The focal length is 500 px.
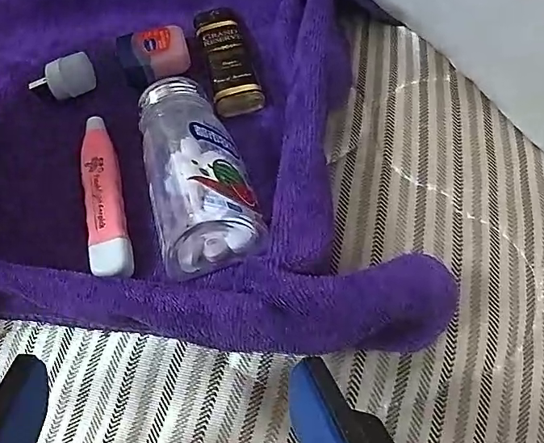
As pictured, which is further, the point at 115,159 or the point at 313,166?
the point at 115,159

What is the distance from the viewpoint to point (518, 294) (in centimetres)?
17.2

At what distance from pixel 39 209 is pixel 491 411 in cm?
20.7

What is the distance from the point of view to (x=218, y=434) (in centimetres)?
15.7

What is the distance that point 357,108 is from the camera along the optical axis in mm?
228

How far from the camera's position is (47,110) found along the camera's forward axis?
0.815 feet

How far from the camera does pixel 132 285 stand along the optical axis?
0.148m

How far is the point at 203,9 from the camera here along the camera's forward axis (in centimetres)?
26.9

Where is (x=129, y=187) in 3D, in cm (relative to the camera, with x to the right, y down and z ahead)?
(-6.2, -1.5, 21.2)

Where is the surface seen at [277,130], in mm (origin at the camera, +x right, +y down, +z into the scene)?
(3, -40, 218)

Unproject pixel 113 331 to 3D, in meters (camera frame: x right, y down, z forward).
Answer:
(-0.060, 0.043, 0.181)

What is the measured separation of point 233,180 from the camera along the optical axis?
17.7cm

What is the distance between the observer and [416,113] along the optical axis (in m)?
0.222

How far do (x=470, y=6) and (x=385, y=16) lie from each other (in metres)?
0.077

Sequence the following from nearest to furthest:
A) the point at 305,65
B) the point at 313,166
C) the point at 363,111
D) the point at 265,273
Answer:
the point at 265,273 → the point at 313,166 → the point at 305,65 → the point at 363,111

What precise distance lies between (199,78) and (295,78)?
62 mm

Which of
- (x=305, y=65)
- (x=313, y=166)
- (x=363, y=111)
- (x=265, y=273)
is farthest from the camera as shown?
(x=363, y=111)

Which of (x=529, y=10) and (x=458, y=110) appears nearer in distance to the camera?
(x=529, y=10)

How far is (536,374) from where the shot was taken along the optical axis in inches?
6.10

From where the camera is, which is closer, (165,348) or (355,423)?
(355,423)

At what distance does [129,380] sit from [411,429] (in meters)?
0.102

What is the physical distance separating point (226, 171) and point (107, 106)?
4.05 inches

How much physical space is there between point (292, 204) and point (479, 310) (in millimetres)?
80
